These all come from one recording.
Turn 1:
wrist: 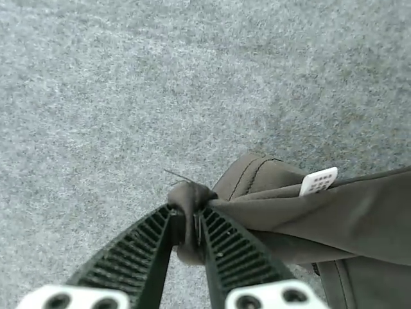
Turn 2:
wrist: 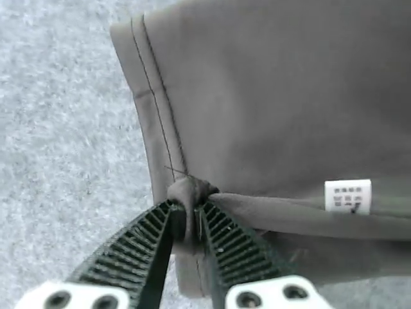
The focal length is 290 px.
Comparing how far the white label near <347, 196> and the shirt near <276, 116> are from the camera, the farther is the shirt.
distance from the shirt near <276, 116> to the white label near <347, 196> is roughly 0.050 m
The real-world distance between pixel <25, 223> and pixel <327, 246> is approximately 0.179 m.
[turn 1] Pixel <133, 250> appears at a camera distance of 0.093 m.
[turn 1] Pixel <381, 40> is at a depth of 0.177 m.
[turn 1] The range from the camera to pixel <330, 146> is 0.190 m.
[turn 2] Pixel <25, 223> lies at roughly 0.189 m from the camera.
